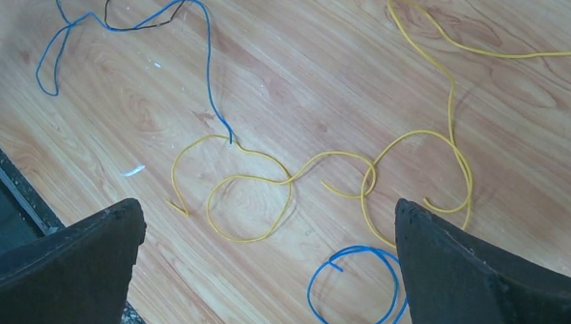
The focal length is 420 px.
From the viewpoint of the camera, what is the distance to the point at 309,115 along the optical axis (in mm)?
328

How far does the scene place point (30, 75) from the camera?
0.47 m

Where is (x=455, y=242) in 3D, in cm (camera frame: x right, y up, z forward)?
(4.0, -1.9, 9.9)

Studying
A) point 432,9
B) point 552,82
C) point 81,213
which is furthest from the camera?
point 81,213

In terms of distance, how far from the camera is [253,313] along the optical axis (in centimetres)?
35.4

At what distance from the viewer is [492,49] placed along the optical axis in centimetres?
27.3

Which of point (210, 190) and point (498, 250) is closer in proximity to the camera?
point (498, 250)

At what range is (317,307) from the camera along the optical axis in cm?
33.0

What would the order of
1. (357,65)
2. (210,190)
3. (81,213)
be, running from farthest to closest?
(81,213)
(210,190)
(357,65)

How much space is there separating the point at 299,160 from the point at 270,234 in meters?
0.07

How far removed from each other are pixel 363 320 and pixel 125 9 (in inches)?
14.18

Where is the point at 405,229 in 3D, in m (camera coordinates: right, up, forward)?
(0.038, -0.022, 0.132)

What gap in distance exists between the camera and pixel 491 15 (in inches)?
10.74

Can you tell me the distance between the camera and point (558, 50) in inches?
10.15

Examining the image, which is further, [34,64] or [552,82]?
[34,64]

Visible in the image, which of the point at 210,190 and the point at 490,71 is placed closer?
the point at 490,71

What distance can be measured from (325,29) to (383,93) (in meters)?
0.07

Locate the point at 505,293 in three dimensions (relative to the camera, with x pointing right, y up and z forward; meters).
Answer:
(0.038, -0.023, 0.072)

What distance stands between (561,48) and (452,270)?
0.23m

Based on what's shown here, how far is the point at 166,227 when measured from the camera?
1.283ft

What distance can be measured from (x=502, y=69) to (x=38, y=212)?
491mm

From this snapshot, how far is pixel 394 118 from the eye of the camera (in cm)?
30.1

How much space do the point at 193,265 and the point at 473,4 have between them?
0.31m
